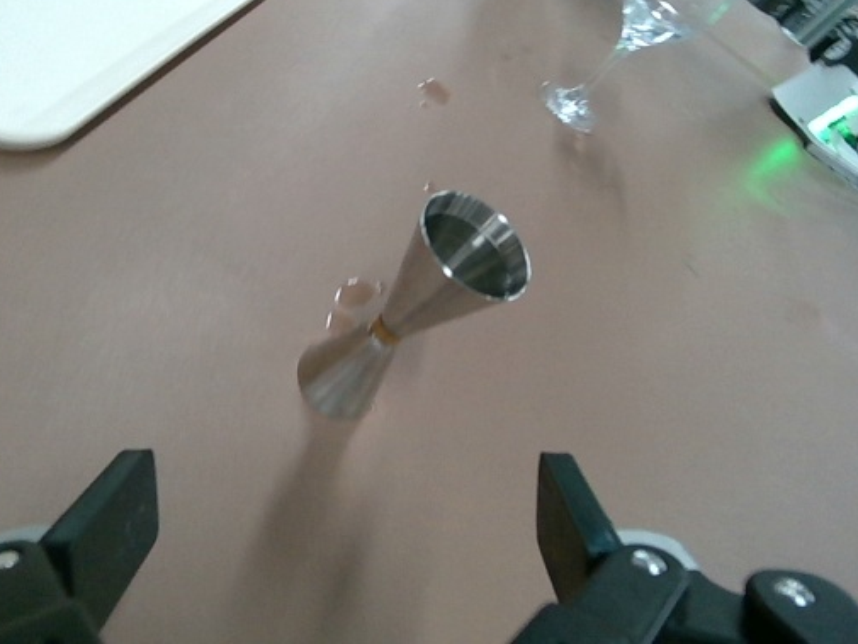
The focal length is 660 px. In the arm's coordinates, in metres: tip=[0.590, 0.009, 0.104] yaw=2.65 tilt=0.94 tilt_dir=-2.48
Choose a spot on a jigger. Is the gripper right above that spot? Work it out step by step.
Jigger: pixel (425, 306)
Spot straight below the gripper: (217, 595)
Gap right in the image ≈ 0.036 m
Gap up in the image ≈ 0.081 m
Image right, in the arm's axes = (cos(yaw), sin(yaw)) = (cos(2.65), sin(2.65)) = (-0.882, 0.472)
Image up, in the arm's axes = (-sin(yaw), cos(yaw)) = (-0.472, -0.882)
Move = gap right × image right + gap up × image up = 0.036 × (-0.882, 0.472) + 0.081 × (-0.472, -0.882) = (-0.070, -0.054) m
Goal = tip + move = (0.590, 0.009) + (-0.070, -0.054) = (0.520, -0.045) m
Distance to move = √((-0.070)² + (-0.054)²) = 0.088 m
Lined up (within 0.02 m)? 0.088 ≥ 0.02, so no
